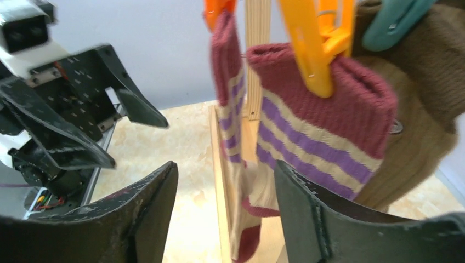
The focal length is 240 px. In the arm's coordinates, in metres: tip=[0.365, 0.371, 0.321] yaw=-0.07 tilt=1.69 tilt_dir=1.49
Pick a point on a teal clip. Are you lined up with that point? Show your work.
Teal clip: at (390, 23)
Where the gripper would land if lowered vertically: (226, 165)
Gap right in the image ≈ 0.074 m
Gap up in the image ≈ 0.004 m
Image right, in the arm's axes = (cos(yaw), sin(yaw)) = (cos(-0.07), sin(-0.07)) = (0.998, -0.070)
Image up, in the arm's axes = (-sin(yaw), cos(yaw)) = (0.070, 0.998)
Move = gap right × image right + gap up × image up = 0.074 × (0.998, -0.070) + 0.004 × (0.070, 0.998) = (0.074, -0.001) m
Goal = tip + move = (0.365, 0.371) + (0.074, -0.001) = (0.439, 0.370) m
Distance to move = √(0.074² + (-0.001)²) = 0.074 m
Lined up (within 0.02 m)? 0.074 ≥ 0.02, so no
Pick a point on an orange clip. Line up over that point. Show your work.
Orange clip: at (314, 40)
Where the gripper would land if lowered vertically: (226, 165)
Gap right in the image ≈ 0.041 m
Gap up in the image ≈ -0.005 m (as if seen from straight overhead; perspective puts the point's pixel above the landing spot)
Image right, in the arm's axes = (cos(yaw), sin(yaw)) = (cos(-0.07), sin(-0.07)) = (0.998, -0.070)
Image up, in the arm's axes = (-sin(yaw), cos(yaw)) = (0.070, 0.998)
Move = gap right × image right + gap up × image up = 0.041 × (0.998, -0.070) + (-0.005) × (0.070, 0.998) = (0.041, -0.008) m
Goal = tip + move = (0.365, 0.371) + (0.041, -0.008) = (0.406, 0.363) m
Distance to move = √(0.041² + (-0.008)²) = 0.042 m
Already lined up (within 0.02 m)? 0.042 ≥ 0.02, so no
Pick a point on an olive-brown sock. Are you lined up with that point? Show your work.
Olive-brown sock: at (419, 131)
Where the gripper would land if lowered vertically: (226, 165)
Gap right in the image ≈ 0.093 m
Gap up in the image ≈ -0.016 m (as if seen from straight overhead; perspective puts the point's pixel above the landing spot)
Image right, in the arm's axes = (cos(yaw), sin(yaw)) = (cos(-0.07), sin(-0.07)) = (0.998, -0.070)
Image up, in the arm's axes = (-sin(yaw), cos(yaw)) = (0.070, 0.998)
Move = gap right × image right + gap up × image up = 0.093 × (0.998, -0.070) + (-0.016) × (0.070, 0.998) = (0.092, -0.022) m
Goal = tip + move = (0.365, 0.371) + (0.092, -0.022) = (0.457, 0.349) m
Distance to move = √(0.092² + (-0.022)²) = 0.095 m
Lined up (within 0.02 m)? 0.095 ≥ 0.02, so no
